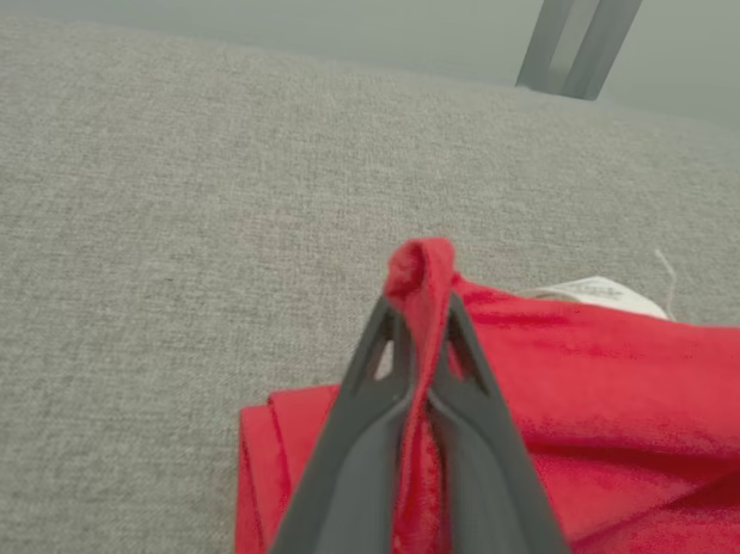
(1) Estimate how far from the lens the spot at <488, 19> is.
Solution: 22.2 inches
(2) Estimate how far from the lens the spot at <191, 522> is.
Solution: 4.9 inches
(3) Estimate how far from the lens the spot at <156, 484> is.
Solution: 5.0 inches
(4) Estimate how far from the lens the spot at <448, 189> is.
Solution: 8.8 inches
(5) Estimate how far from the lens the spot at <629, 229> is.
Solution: 8.8 inches
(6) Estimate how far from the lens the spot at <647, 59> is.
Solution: 23.6 inches
